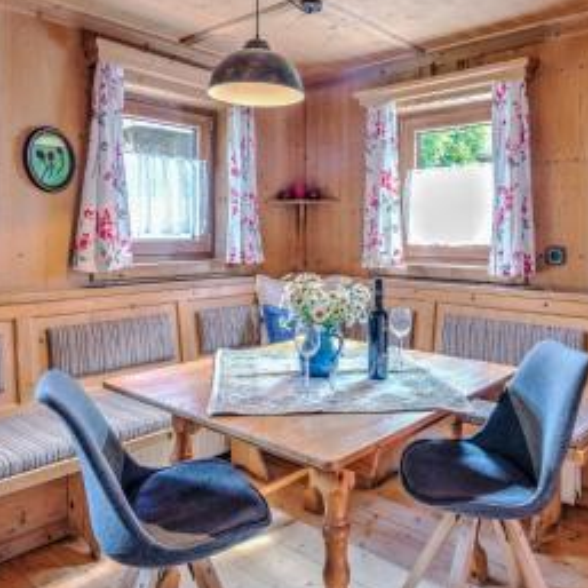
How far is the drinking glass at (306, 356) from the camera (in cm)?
209.8
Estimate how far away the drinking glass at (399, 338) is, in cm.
227.1
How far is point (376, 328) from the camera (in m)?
2.100
